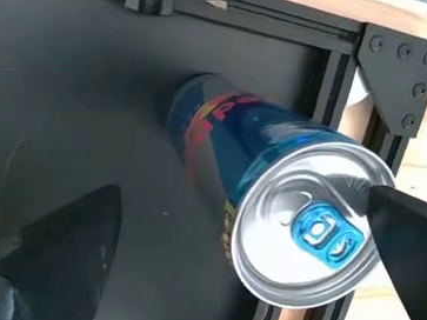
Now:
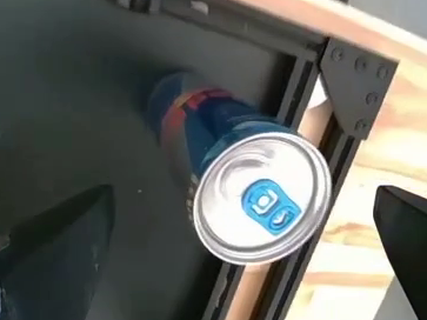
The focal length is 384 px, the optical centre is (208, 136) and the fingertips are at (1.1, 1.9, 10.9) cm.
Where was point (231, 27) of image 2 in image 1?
[253, 23]
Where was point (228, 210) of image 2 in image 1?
[274, 241]
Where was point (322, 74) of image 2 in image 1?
[361, 67]
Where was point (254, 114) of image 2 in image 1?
[294, 121]
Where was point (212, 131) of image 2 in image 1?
[244, 144]
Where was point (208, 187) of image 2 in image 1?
[248, 216]
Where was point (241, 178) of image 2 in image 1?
[288, 202]
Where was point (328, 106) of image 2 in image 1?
[370, 102]
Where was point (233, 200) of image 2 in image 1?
[280, 230]
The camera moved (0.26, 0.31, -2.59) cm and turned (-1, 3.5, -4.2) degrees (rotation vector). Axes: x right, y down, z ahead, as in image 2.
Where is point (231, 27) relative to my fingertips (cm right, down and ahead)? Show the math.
Same point in image 1: (253, 23)
Lens distortion: small
With the camera's turn undone = (253, 23) rotated by (1, -3.5, 4.2) degrees = (238, 19)
Parallax in y = 19 - 27 = -8 px, too small to triangulate
Estimated depth ~ 23.1 cm
Right of the camera = (x - centre x) * depth / focal length = (231 - 208) * 23.1 / 384 = 1.4 cm
Down from the camera = (y - centre y) * depth / focal length = (27 - 136) * 23.1 / 384 = -6.6 cm
From the fingertips = (right, down, depth) - fingertips = (1.4, -6.6, 23.1) - (1.1, 1.9, 10.9) = (0.3, -8.5, 12.2) cm
Would closing now pinch that exact spot? no
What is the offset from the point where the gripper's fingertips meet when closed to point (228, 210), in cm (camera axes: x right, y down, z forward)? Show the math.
Same point in image 1: (274, 241)
Lens distortion: small
With the camera's turn undone = (274, 241) rotated by (1, -3.5, 4.2) degrees = (242, 237)
Parallax in y = 237 - 210 = 27 px
Pixels from centre = 237 - 136 = 101 px
Depth = (focal length * move down - pixels from centre * move ahead) / parallax = (384 * 0.31 - 101 * (-2.59)) / 27 = (119.04 - (-261.59)) / 27 = 380.63 / 27 = 14.1 cm
Right of the camera = (x - centre x) * depth / focal length = (228 - 208) * 14.1 / 384 = 0.7 cm
Down from the camera = (y - centre y) * depth / focal length = (210 - 136) * 14.1 / 384 = 2.7 cm
From the fingertips = (right, down, depth) - fingertips = (0.7, 2.7, 14.1) - (1.1, 1.9, 10.9) = (-0.4, 0.8, 3.2) cm
Would closing now pinch that exact spot? no
